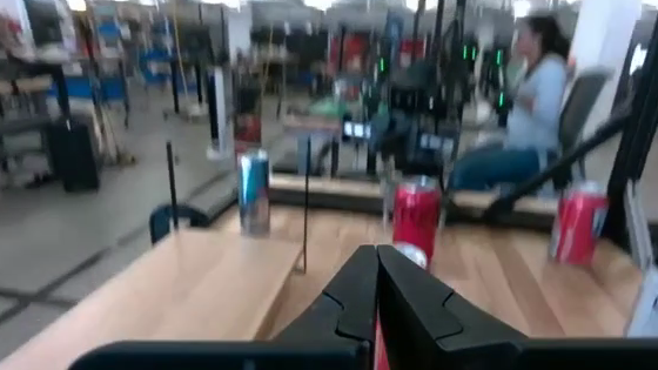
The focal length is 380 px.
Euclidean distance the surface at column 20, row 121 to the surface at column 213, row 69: 1.84 metres
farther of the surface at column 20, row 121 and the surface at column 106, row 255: the surface at column 20, row 121
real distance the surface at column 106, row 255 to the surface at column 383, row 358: 2.39 metres
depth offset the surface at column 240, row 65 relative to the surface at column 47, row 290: 2.33 metres
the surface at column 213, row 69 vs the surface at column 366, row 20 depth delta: 0.58 metres
